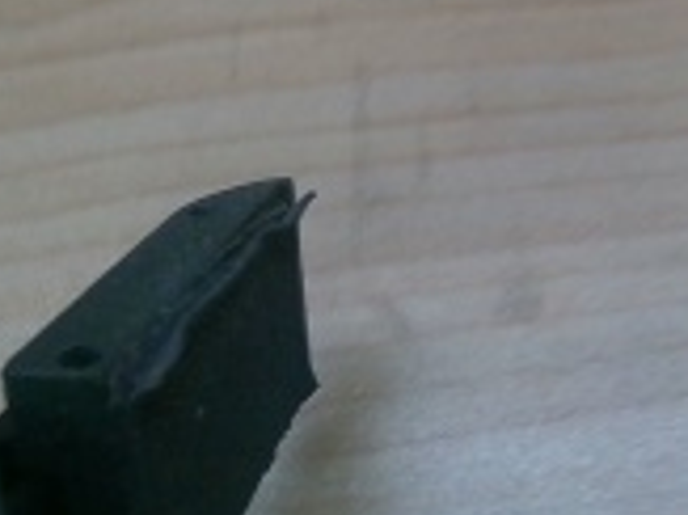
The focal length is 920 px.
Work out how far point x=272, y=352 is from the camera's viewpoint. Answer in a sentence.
The estimated depth of point x=272, y=352 from the camera is 8.9 cm.
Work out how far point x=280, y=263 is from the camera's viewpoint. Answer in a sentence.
The estimated depth of point x=280, y=263 from the camera is 9.0 cm.
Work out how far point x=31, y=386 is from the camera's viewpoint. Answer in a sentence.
The estimated depth of point x=31, y=386 from the camera is 6.8 cm.
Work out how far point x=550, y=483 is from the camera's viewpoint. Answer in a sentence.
The estimated depth of point x=550, y=483 from the camera is 11.0 cm.
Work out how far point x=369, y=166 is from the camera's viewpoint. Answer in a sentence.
The estimated depth of point x=369, y=166 from the camera is 13.2 cm.
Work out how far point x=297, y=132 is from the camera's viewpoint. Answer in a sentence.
The estimated depth of point x=297, y=132 from the camera is 13.6 cm.
